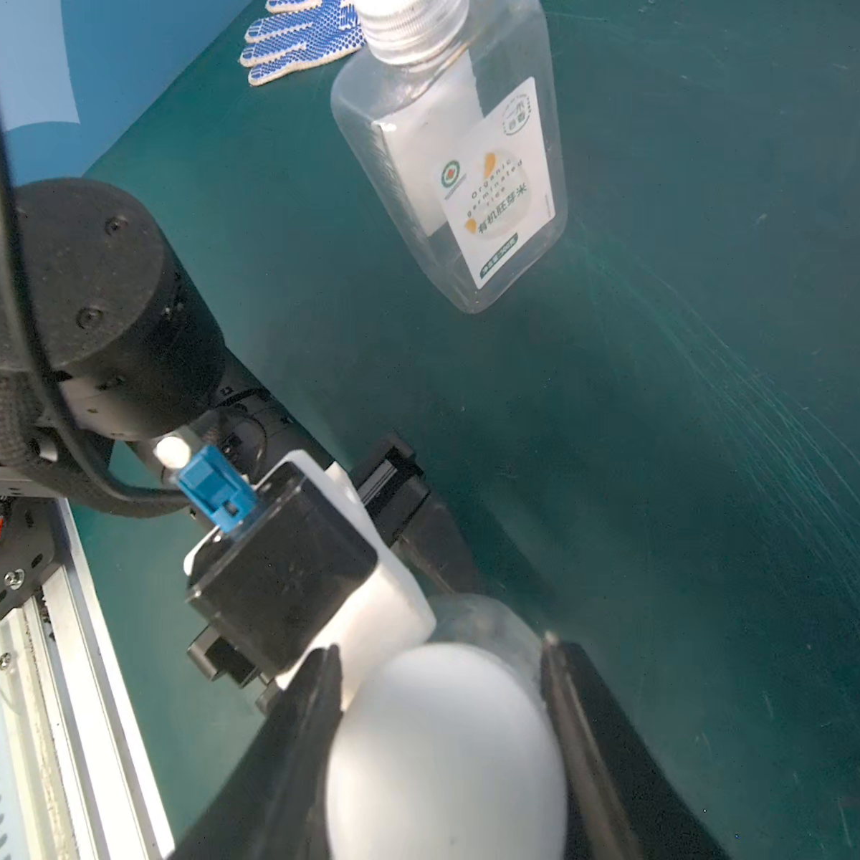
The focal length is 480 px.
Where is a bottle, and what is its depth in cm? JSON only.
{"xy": [442, 102], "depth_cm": 19.0}
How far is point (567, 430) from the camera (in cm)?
26.3
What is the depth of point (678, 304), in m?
0.266
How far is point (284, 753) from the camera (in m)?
0.066
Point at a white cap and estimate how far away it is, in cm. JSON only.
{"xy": [408, 28], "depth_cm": 17.8}
